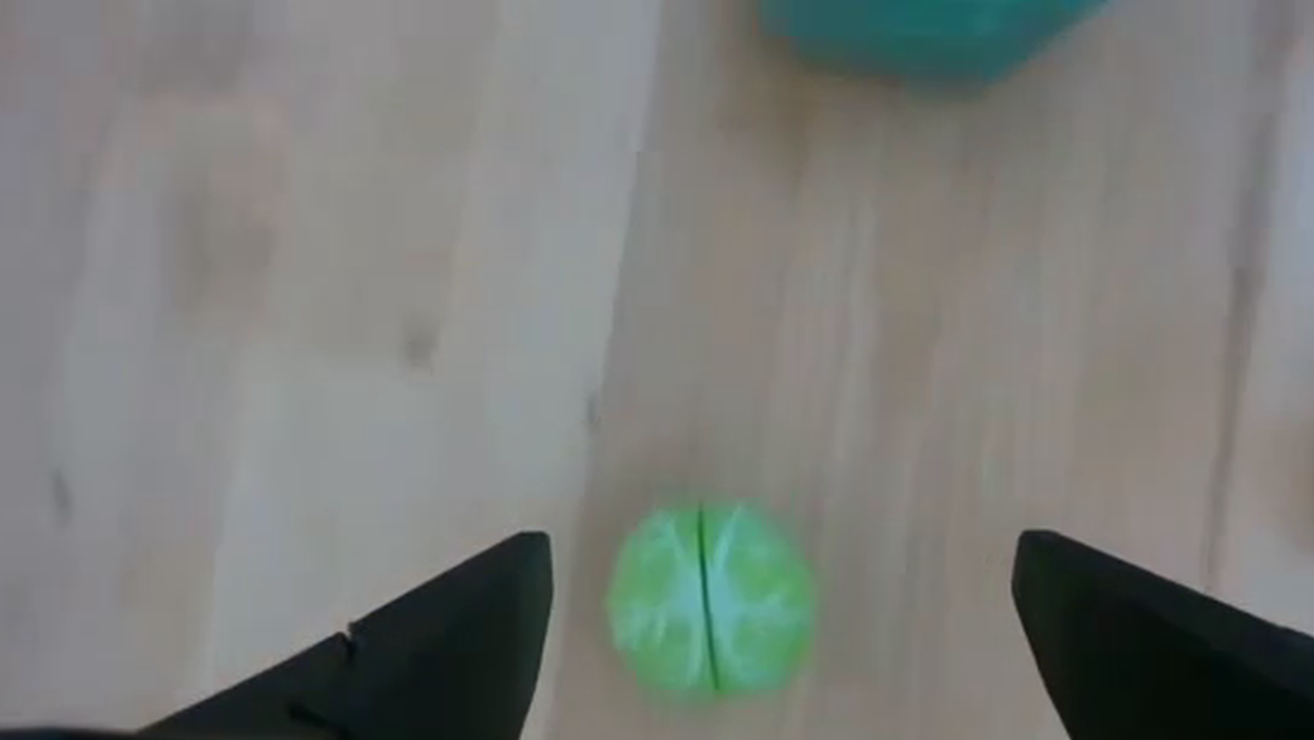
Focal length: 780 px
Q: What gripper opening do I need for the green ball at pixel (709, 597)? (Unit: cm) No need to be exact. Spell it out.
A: Five centimetres
